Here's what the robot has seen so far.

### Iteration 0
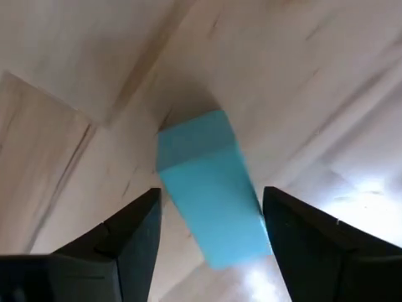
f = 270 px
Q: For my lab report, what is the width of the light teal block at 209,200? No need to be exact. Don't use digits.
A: Three centimetres.
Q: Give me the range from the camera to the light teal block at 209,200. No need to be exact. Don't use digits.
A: Ten centimetres.

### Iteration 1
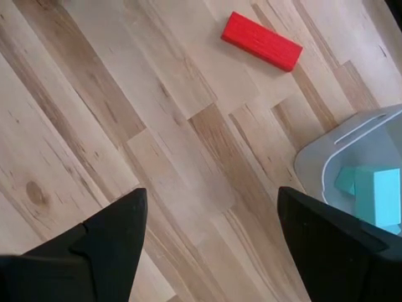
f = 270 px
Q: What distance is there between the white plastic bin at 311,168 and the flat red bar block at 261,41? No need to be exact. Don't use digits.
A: Fifteen centimetres.

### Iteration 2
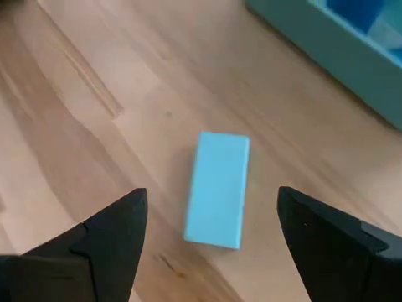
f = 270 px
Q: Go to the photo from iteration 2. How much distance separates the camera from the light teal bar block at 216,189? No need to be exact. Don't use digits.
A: Fifteen centimetres.
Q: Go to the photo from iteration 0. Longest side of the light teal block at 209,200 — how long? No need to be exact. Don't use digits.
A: Seven centimetres.
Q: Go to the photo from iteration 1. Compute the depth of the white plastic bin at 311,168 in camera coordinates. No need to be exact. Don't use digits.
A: Twenty-eight centimetres.
